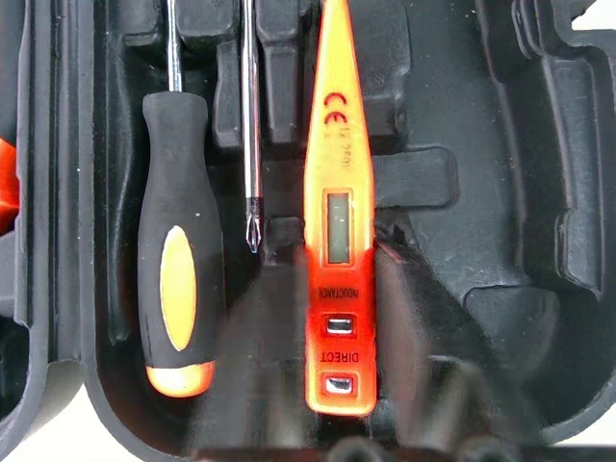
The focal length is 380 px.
The depth of the spot at x=439, y=92 exceeds that of the spot at x=51, y=197 by 2 centimeters.
The straight-line distance between the black-and-orange-handled screwdriver at x=178, y=279 and the slim all-orange screwdriver at x=340, y=211 is 4 centimeters.
The spot at x=26, y=293 and the spot at x=179, y=369 sit about 4 centimeters from each other.
In camera coordinates, the slim all-orange screwdriver at x=340, y=211 has a depth of 9 centimeters.
The black-and-orange-handled screwdriver at x=178, y=279 is at a depth of 10 centimeters.
